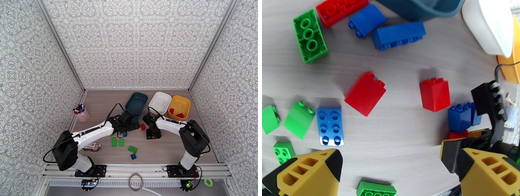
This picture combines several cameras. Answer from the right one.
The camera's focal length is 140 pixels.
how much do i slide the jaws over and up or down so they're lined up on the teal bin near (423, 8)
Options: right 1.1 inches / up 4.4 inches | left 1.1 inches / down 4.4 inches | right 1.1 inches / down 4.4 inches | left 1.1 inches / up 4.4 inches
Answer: right 1.1 inches / up 4.4 inches
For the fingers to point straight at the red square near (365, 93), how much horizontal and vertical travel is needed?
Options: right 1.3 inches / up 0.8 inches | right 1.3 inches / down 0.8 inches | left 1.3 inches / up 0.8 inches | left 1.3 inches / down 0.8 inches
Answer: left 1.3 inches / up 0.8 inches
